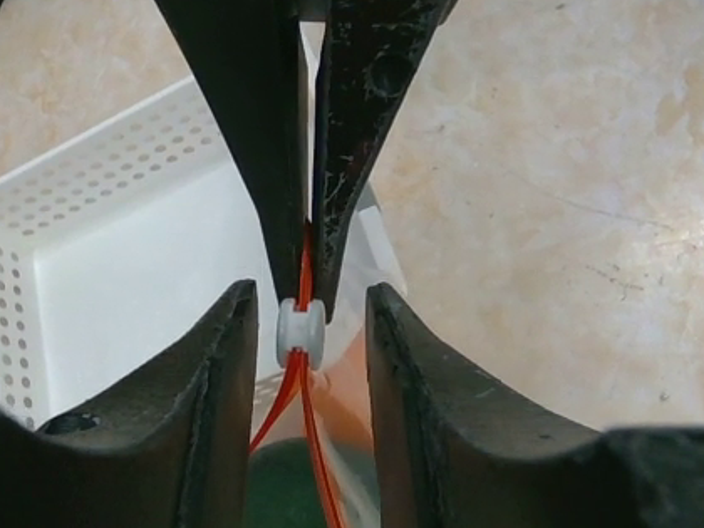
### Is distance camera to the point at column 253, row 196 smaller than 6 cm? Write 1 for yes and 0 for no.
0

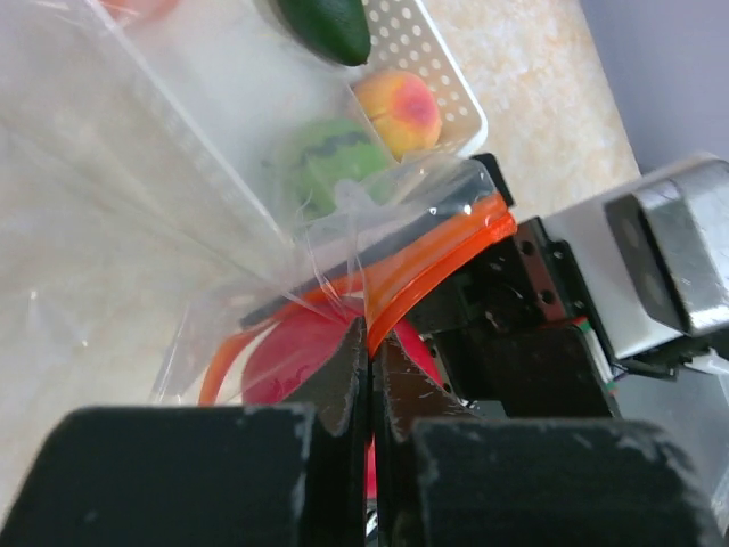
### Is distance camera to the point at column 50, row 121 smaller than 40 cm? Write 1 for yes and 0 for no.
1

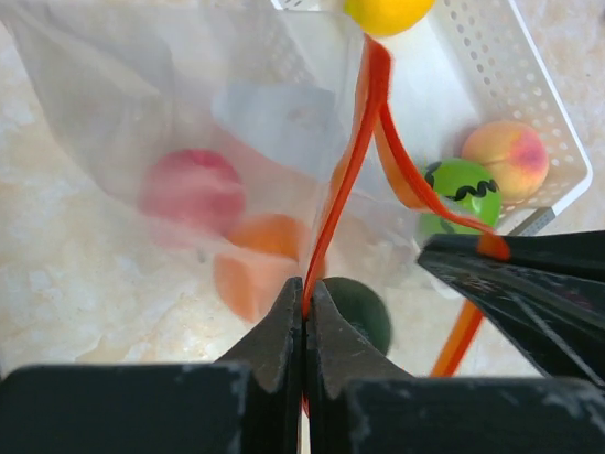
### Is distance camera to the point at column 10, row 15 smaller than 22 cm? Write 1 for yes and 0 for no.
0

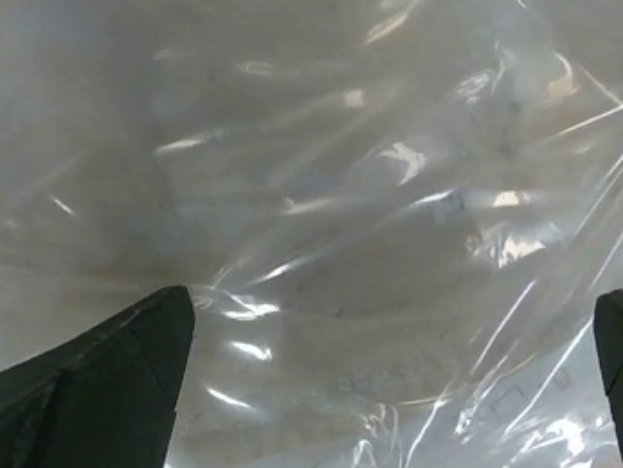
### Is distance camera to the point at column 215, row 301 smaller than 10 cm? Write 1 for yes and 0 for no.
0

